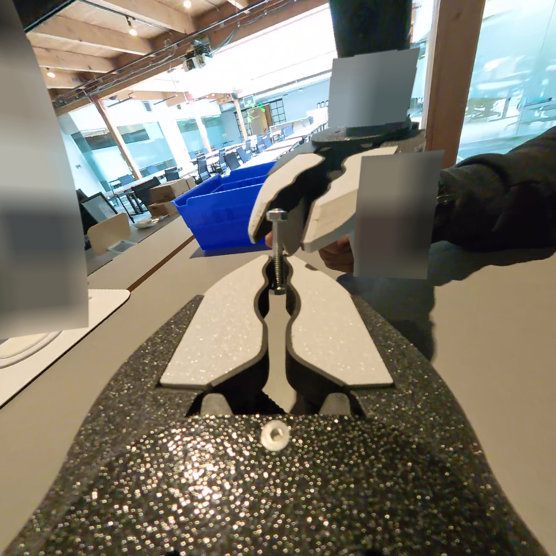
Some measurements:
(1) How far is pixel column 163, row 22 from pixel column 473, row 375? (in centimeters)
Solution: 644.1 centimetres
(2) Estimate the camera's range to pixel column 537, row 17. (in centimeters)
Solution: 260.9 centimetres
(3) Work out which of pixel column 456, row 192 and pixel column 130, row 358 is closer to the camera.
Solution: pixel column 130, row 358
